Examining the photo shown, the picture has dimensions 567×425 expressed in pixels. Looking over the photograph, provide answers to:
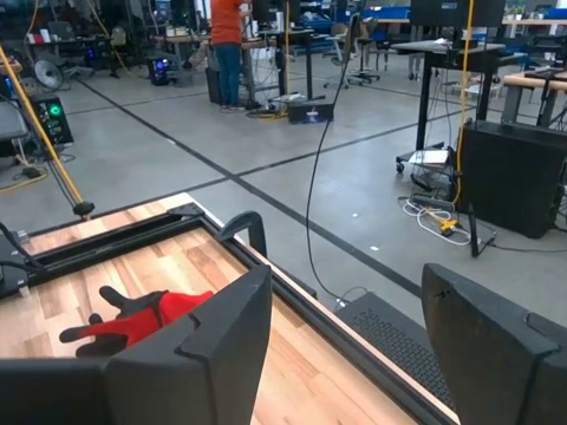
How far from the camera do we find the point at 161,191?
3.152 metres

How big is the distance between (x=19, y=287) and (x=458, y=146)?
231.2 centimetres

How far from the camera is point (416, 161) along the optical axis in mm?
3027

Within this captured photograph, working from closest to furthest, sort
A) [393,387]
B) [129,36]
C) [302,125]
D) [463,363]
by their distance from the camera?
[463,363], [393,387], [302,125], [129,36]

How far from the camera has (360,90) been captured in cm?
610.3

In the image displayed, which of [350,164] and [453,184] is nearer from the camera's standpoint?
[453,184]

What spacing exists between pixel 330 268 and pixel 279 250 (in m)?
0.353

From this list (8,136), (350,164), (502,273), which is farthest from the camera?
(350,164)

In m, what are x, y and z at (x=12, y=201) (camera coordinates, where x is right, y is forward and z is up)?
(-2.140, 3.179, 0.088)

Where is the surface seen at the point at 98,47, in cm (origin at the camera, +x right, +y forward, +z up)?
(-322.7, 694.9, 289.4)

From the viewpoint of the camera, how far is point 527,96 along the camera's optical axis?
8.984ft

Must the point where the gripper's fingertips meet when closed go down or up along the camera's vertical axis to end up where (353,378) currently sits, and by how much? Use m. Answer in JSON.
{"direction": "down", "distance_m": 0.182}

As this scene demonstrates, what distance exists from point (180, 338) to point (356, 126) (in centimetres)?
458.1

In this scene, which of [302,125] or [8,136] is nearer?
[8,136]

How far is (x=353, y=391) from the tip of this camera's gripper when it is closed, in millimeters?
387

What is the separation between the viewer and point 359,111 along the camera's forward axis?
503.6cm

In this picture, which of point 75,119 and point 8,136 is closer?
point 8,136

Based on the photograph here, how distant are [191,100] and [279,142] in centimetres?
249.4

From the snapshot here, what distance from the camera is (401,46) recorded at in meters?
2.753

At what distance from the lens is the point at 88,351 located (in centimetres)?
50.3

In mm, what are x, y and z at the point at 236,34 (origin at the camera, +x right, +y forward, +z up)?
(-571, 4817, 2216)

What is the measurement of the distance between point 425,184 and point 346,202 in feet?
2.087

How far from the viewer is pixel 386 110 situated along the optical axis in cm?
500.8

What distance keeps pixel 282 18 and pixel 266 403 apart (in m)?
5.060

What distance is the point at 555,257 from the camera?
199.7cm

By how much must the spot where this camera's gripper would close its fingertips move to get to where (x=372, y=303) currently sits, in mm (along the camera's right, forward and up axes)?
(173, 696, -177)

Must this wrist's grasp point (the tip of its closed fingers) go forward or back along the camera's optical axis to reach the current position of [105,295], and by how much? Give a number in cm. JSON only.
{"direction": "forward", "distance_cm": 44.2}
